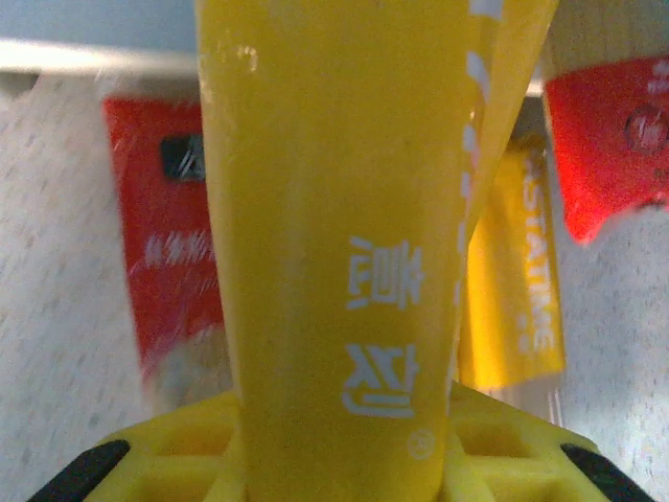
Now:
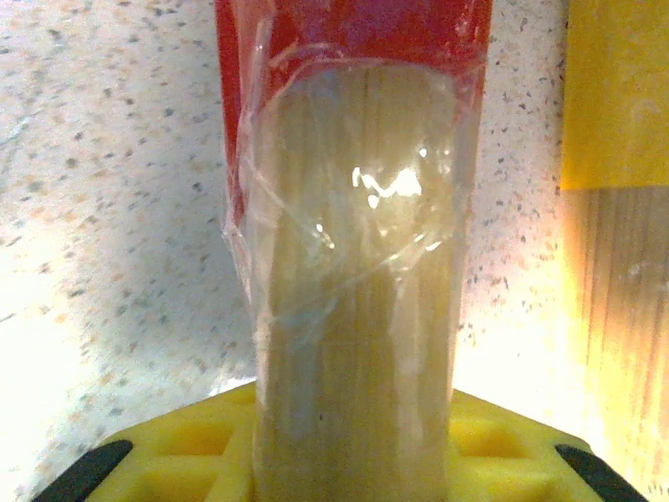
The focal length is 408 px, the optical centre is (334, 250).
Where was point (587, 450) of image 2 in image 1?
on the gripper
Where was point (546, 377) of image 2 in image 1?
out of view
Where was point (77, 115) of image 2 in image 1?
out of view
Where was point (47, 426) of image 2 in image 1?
out of view
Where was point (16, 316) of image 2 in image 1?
out of view
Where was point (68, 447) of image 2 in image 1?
out of view
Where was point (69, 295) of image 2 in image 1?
out of view
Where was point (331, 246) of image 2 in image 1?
out of view
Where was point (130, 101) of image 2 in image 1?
out of view
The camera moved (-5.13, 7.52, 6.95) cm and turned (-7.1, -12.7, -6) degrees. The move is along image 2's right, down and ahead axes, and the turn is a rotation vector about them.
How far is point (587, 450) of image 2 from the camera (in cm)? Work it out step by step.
Same point in image 1: it moves with the camera, so can't triangulate
Depth by eye ≈ 6.2 cm
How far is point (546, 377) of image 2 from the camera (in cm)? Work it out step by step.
Same point in image 1: out of view, so can't triangulate
Depth by eye ≈ 16.3 cm
